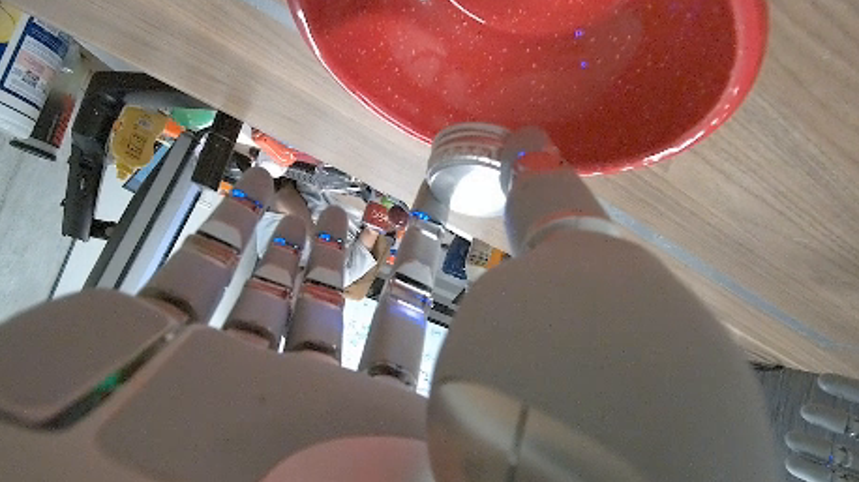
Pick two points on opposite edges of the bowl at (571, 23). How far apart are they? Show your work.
Actual span ≈ 15.5 cm
Edges: (308, 43), (764, 43)
Span in the image = 764 − 308 = 456 px
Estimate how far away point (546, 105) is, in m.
0.214
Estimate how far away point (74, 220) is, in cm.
73.8
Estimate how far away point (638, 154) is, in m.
0.178
